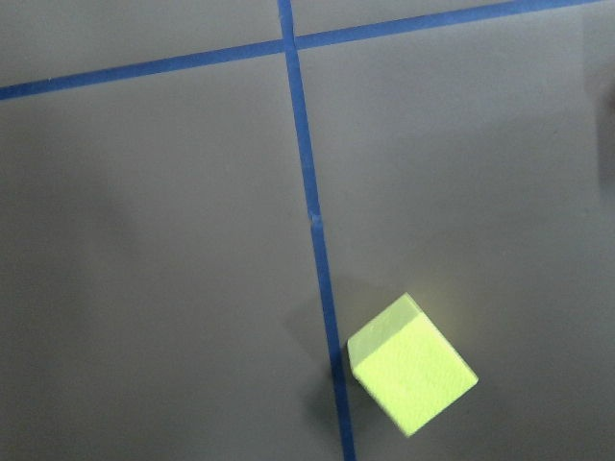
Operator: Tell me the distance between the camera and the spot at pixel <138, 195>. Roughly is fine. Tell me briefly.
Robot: The depth is 35 cm.
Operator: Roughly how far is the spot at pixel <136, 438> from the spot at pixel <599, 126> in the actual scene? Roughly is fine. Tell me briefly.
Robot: Estimated: 44 cm.
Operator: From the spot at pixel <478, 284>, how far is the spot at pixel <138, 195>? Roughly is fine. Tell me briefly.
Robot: Around 27 cm, point to point.
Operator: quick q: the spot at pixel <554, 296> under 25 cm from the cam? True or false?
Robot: False
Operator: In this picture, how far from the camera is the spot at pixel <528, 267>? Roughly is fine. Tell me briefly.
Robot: About 35 cm from the camera.
